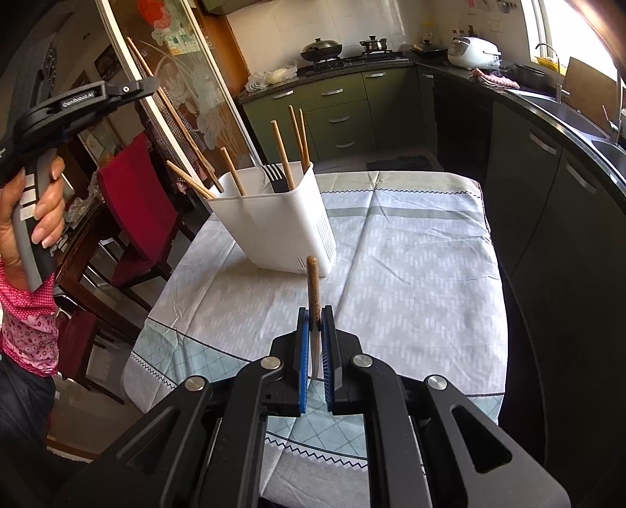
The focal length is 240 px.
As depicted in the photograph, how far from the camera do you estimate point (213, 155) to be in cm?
112.7

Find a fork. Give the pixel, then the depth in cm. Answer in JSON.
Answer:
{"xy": [269, 174], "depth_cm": 29.6}

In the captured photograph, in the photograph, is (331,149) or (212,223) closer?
(212,223)

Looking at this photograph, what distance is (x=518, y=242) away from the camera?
2.333 ft

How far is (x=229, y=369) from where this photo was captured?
11.78 inches

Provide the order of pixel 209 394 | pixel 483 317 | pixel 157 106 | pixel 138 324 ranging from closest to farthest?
pixel 209 394, pixel 483 317, pixel 157 106, pixel 138 324

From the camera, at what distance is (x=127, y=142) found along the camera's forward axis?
79.93 inches

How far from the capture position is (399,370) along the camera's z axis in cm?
24.0

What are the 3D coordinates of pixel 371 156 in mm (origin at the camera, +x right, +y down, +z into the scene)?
(484, -823, 1784)

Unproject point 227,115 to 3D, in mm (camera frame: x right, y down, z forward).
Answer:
(-546, -928, 1303)

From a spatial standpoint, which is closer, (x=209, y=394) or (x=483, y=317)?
(x=209, y=394)

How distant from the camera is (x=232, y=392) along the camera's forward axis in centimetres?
6.4

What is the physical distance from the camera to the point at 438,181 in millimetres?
412

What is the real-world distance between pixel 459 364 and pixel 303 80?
1.727m

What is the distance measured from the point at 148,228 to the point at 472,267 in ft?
4.264

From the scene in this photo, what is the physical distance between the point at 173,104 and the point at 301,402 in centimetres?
121.1

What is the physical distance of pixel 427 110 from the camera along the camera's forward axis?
4.281 ft

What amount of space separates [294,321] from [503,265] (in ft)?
3.519
